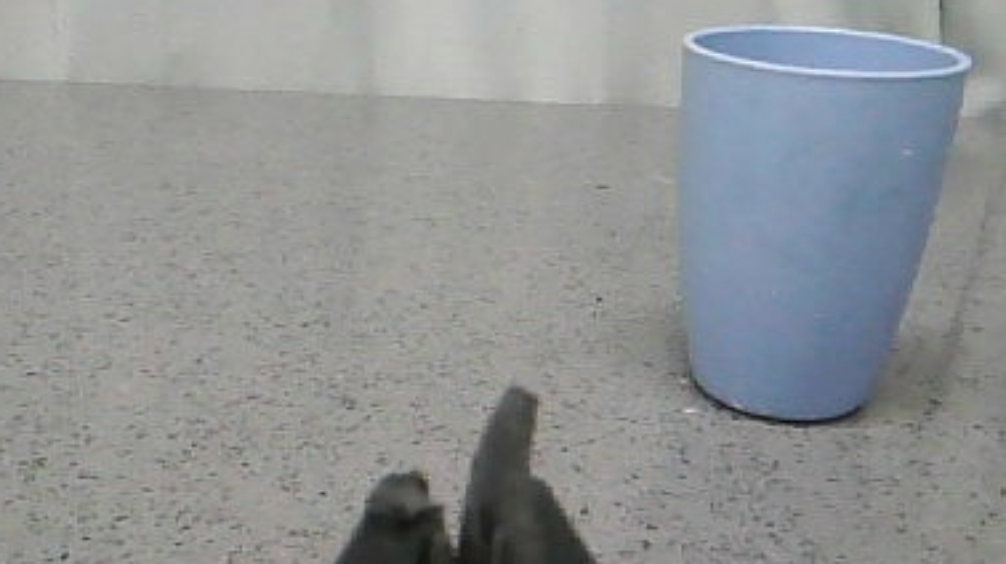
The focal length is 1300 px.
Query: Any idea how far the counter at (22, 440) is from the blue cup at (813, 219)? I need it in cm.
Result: approx. 22.2 cm
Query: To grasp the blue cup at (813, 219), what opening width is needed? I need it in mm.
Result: approx. 69 mm
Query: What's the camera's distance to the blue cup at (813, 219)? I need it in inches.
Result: approx. 14.0 in
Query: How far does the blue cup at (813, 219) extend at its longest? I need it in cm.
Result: approx. 12.4 cm
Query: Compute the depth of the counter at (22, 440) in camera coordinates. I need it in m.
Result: approx. 0.354 m
